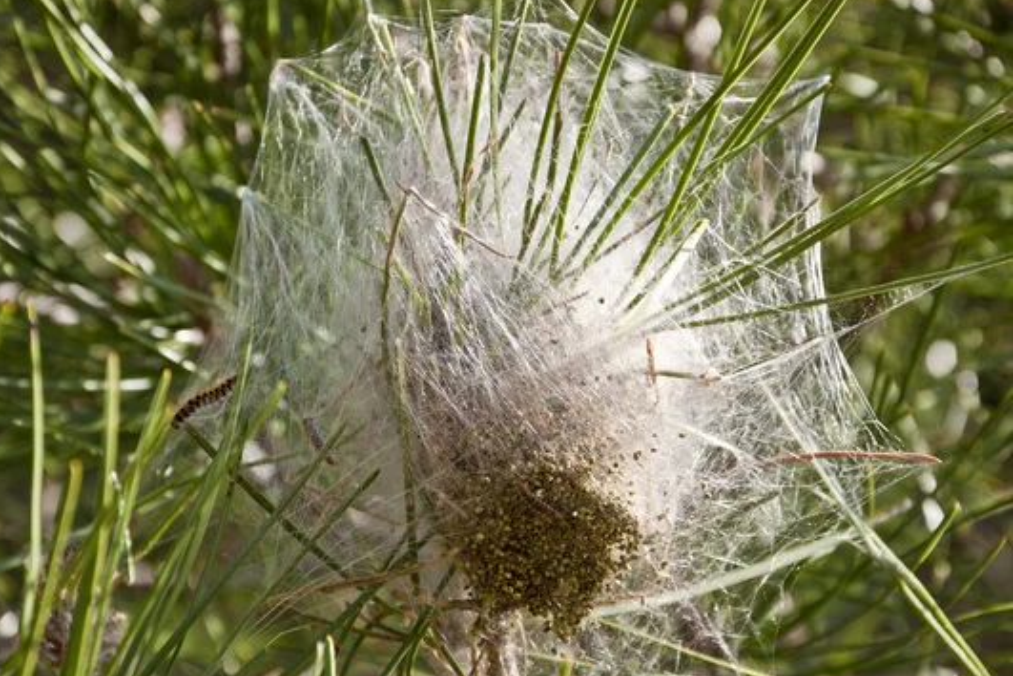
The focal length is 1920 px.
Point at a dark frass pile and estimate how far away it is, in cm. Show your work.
Position in the image: (538, 518)
Endpoints: (504, 417), (577, 629)
Size in the image = √((577 - 504)² + (629 - 417)²) = 224 px
Physical size ≈ 5.1 cm
Distance = focal length × physical size / size in the image = 1920 × 5.1 / 224 = 43.7 cm
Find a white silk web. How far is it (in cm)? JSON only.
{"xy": [540, 354], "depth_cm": 45.2}
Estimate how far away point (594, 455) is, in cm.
44.5
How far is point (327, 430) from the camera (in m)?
0.474
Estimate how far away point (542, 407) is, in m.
0.451
